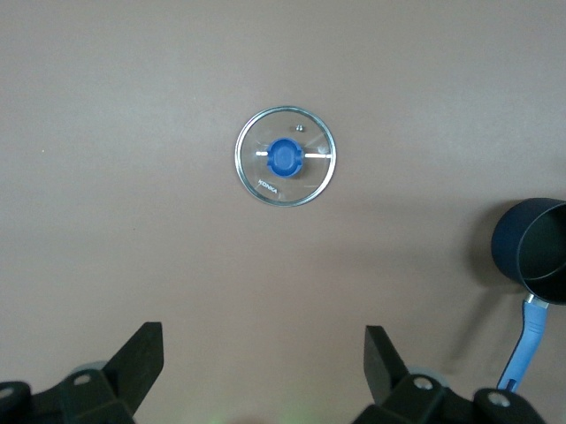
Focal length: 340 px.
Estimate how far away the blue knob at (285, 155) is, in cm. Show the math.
Actual size ≈ 6.2 cm
Opposite edges: (285, 138), (285, 177)
Size in the image = 177 - 138 = 39 px
Depth = focal length × actual size / size in the image = 340 × 6.2 / 39 = 54.1 cm
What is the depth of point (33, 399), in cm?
10.1
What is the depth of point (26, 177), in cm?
60.5
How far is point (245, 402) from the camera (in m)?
0.68
